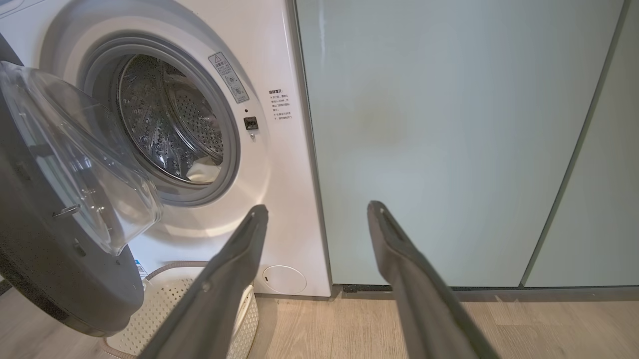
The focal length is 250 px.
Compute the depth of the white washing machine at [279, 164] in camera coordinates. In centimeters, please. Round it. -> ~43 centimeters
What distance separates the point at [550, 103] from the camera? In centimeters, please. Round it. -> ~33 centimeters
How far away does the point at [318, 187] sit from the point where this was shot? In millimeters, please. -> ~461 millimeters
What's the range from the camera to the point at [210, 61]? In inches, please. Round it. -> ~15 inches
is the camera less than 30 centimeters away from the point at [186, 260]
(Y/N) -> N
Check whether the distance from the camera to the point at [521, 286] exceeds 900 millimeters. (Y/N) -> N
